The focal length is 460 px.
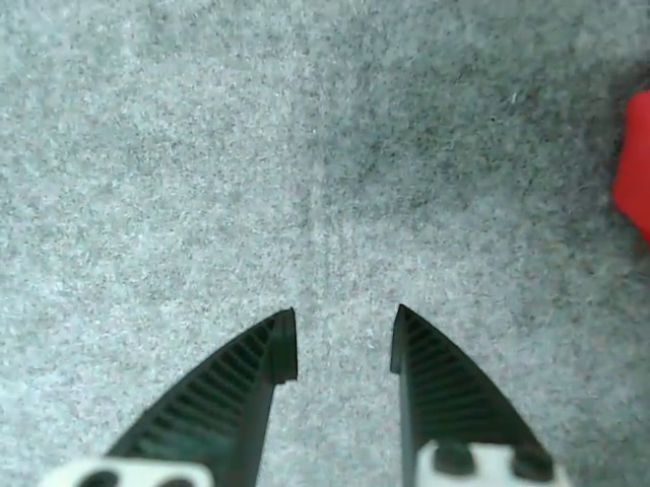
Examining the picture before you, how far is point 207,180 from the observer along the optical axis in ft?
0.585

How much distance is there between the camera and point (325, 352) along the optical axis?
7.62 inches

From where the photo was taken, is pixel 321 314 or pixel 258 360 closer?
pixel 258 360

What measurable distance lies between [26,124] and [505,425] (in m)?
0.192

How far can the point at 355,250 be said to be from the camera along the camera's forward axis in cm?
18.2

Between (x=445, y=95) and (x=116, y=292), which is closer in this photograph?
(x=445, y=95)

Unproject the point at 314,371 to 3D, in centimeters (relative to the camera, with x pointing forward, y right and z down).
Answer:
(19.6, -0.4, 5.5)

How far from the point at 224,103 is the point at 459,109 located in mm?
86

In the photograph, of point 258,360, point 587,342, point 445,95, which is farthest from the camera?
point 587,342

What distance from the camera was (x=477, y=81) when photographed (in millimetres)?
163

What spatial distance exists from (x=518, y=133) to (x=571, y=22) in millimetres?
39

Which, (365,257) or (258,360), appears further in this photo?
(365,257)

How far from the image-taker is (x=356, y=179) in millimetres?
174

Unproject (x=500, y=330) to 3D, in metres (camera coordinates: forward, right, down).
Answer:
(0.186, 0.072, 0.035)

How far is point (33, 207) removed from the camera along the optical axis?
0.611 ft

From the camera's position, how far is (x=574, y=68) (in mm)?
160

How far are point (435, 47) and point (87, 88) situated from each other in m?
0.128

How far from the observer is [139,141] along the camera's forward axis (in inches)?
6.94

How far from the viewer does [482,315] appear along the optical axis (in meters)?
0.185

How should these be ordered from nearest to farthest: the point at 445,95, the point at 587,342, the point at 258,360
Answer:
the point at 258,360
the point at 445,95
the point at 587,342

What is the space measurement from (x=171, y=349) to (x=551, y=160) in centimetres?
17.0

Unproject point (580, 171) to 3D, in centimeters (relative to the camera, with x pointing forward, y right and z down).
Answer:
(16.9, 9.4, -2.6)

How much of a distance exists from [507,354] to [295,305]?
8.9 centimetres
